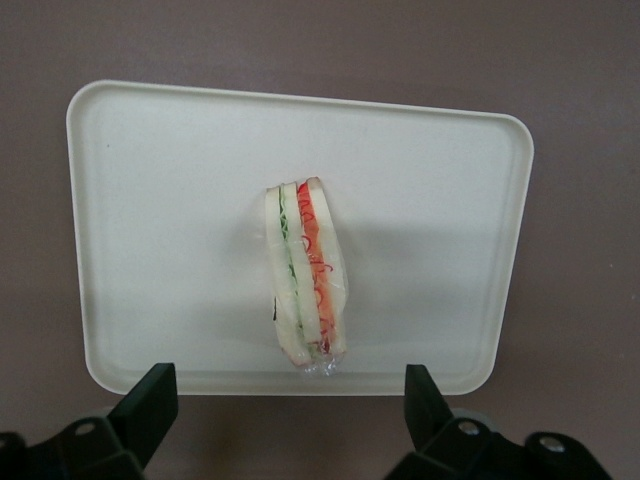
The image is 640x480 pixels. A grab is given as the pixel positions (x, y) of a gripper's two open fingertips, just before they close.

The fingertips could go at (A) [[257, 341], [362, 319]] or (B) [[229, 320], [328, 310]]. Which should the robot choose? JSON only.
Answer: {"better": "A", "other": "finger_hits_object"}

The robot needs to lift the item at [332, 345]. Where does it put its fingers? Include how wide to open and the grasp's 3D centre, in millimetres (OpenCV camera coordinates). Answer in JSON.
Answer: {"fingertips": [[265, 322], [356, 302]], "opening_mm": 67, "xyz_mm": [-8, 48, 280]}

